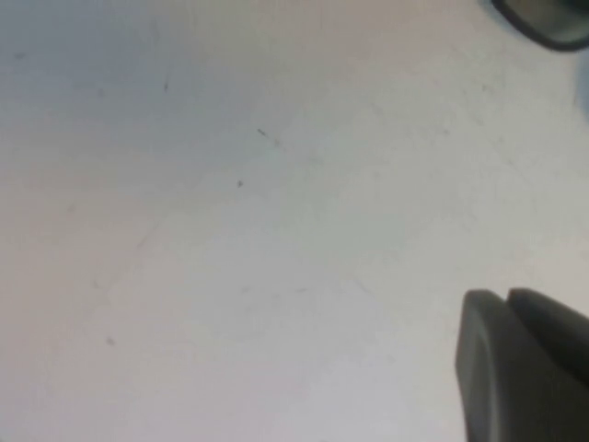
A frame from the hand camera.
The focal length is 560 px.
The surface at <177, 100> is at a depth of 0.259 m.
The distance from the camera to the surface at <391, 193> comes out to 0.256 m.
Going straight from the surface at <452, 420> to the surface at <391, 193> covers 0.107 m.
